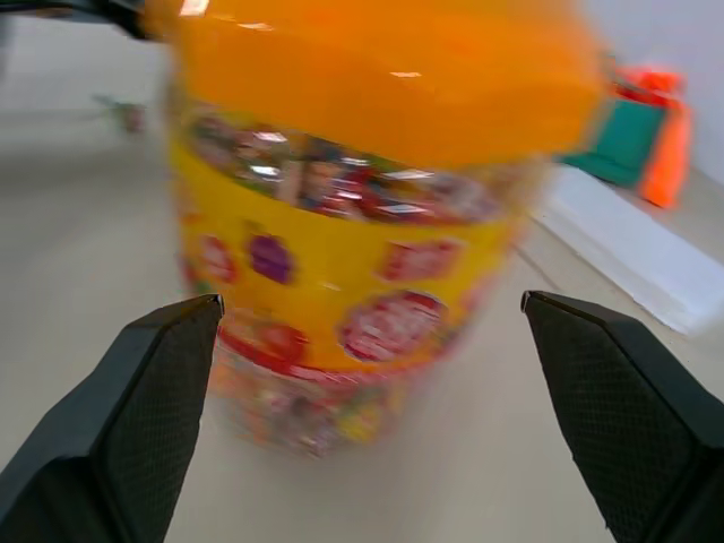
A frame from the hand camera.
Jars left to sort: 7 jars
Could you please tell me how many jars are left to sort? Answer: 7 jars
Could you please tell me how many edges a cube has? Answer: A cube has twelve edges.
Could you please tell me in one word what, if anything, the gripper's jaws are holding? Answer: Nothing
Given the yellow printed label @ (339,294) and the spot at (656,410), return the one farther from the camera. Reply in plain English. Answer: Depth comparison of the yellow printed label @ (339,294) and the spot at (656,410): the farther is the yellow printed label @ (339,294).
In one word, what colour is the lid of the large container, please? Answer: Orange
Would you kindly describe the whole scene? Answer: A large, blurry plastic jar with an orange lid and a yellow printed band stands on a pale surface, and colourful wrapped items show through its clear sides. Two dark gripper fingers reach in from the lower left and right. In the background at the upper right there are green and orange objects and a flat white item.
